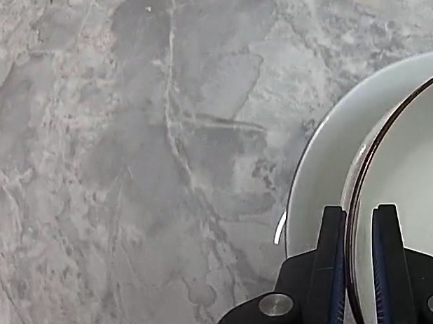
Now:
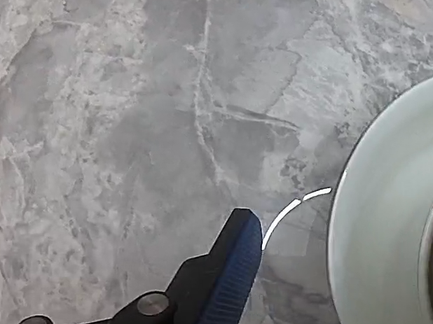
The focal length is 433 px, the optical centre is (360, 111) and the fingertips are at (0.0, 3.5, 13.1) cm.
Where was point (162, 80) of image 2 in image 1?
[134, 97]
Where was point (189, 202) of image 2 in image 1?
[169, 211]
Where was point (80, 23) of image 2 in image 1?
[54, 51]
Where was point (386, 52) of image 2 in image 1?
[347, 43]
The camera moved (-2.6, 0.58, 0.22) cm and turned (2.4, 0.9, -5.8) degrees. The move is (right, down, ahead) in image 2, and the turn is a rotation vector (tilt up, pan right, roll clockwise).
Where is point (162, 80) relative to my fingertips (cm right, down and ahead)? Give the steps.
Match in image 1: (134, 97)
Lens distortion: too large to triangulate
Depth ≈ 25.0 cm
Right of the camera ≈ -12.4 cm
Down from the camera ≈ -1.9 cm
Offset = (right, down, depth) − fingertips = (-12.4, -1.9, 25.0) − (0.0, 3.5, 13.1) = (-12.4, -5.4, 11.9) cm
Would closing now pinch that exact spot? no
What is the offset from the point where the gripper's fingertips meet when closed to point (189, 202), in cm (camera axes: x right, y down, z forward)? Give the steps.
Match in image 1: (169, 211)
Lens distortion: too large to triangulate
Depth ≈ 22.7 cm
Right of the camera ≈ -9.6 cm
Down from the camera ≈ 5.1 cm
Offset = (right, down, depth) − fingertips = (-9.6, 5.1, 22.7) − (0.0, 3.5, 13.1) = (-9.6, 1.6, 9.6) cm
Would closing now pinch that exact spot? no
